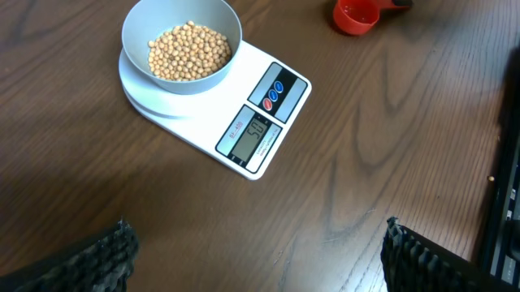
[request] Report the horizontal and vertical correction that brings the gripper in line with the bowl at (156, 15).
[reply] 11.9 cm to the left and 7.4 cm up
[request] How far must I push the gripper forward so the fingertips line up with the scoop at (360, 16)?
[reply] about 37.9 cm
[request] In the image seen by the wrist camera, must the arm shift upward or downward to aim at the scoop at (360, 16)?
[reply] up
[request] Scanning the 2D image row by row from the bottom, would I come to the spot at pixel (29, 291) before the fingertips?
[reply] yes
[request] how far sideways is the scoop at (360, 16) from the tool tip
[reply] 15.1 cm to the right
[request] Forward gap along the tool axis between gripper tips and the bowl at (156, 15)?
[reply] about 25.9 cm
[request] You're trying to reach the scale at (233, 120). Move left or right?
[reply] left
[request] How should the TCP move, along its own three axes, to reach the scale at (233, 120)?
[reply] 3.3 cm to the left, 3.8 cm down and 22.2 cm forward
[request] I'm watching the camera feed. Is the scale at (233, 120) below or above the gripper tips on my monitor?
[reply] above
